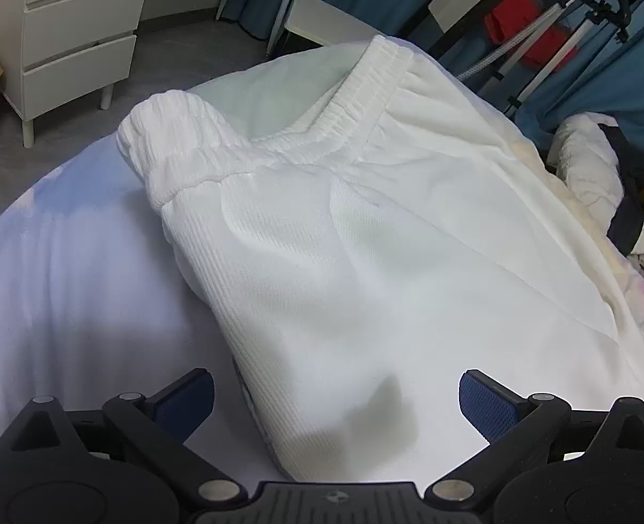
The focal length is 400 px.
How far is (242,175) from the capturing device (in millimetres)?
136

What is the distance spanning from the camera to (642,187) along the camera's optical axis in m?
1.031

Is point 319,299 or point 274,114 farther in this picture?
point 274,114

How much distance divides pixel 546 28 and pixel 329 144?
138.1 cm

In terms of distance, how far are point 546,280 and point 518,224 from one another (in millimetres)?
62

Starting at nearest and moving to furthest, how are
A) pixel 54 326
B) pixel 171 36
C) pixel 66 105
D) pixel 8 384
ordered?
pixel 8 384, pixel 54 326, pixel 66 105, pixel 171 36

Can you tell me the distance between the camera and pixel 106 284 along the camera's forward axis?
0.543ft

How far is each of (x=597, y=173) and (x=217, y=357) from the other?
1.254 metres

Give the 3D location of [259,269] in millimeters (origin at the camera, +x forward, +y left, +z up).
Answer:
(126, 19, -2)

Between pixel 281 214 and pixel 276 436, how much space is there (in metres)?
0.077

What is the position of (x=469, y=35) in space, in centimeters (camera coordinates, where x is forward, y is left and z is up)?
(130.9, -55.8, 88.0)

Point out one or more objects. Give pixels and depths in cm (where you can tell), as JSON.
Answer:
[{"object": "white trousers", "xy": [387, 253]}, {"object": "bed", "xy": [39, 280], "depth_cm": 15.2}]

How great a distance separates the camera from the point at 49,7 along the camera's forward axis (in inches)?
24.38

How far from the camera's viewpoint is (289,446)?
13.1cm

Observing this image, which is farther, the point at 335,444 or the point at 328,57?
the point at 328,57

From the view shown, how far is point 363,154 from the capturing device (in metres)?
0.296

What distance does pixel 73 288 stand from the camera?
158 millimetres

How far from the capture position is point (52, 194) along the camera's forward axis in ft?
0.608
